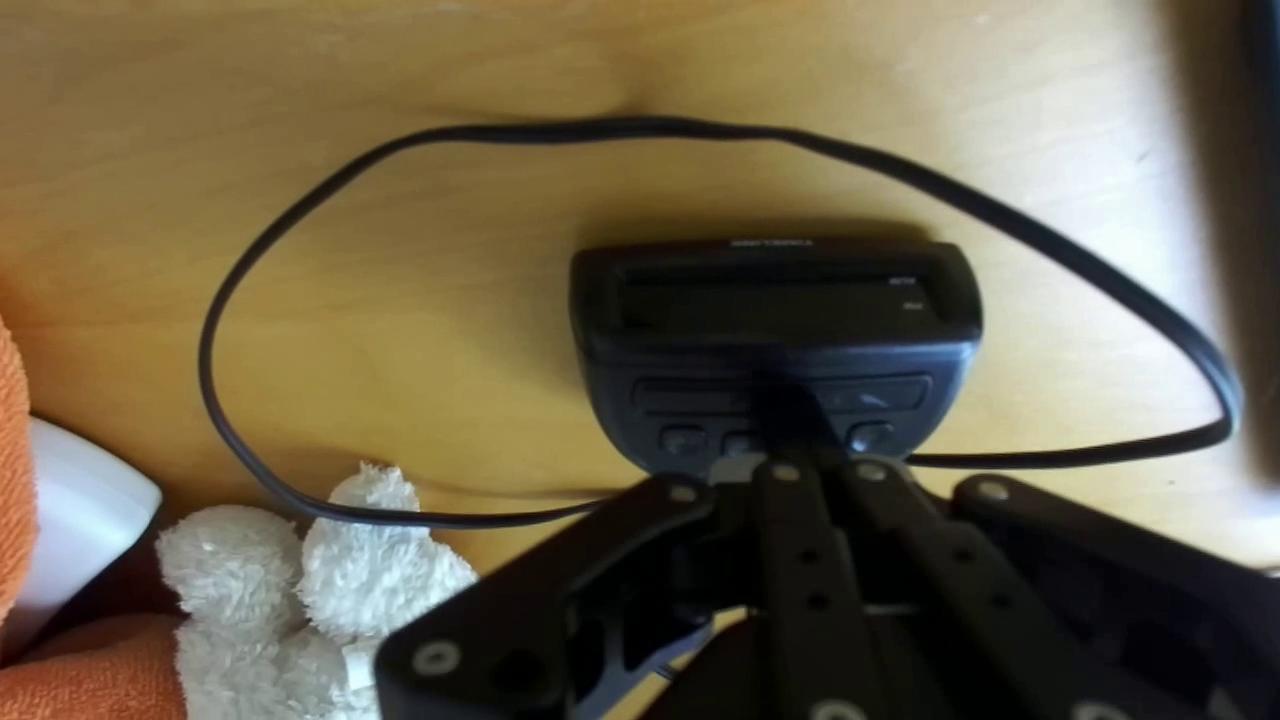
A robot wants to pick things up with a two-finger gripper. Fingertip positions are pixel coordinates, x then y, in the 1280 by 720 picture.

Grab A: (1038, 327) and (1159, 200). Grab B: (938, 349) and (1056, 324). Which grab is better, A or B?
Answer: A

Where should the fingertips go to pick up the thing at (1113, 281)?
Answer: [[1027, 317], [1177, 232]]

